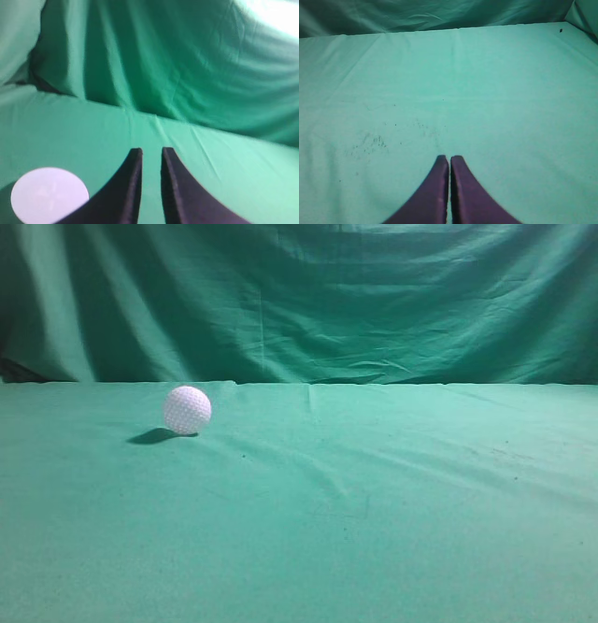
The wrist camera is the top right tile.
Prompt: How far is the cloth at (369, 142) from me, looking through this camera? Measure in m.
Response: 0.333

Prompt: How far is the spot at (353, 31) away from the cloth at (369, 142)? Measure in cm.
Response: 53.7

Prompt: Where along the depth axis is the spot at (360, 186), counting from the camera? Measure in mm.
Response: 274

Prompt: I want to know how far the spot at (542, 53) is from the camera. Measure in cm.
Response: 49.7

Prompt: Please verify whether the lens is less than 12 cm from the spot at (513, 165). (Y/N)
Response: N

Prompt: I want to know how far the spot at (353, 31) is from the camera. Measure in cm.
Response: 74.1

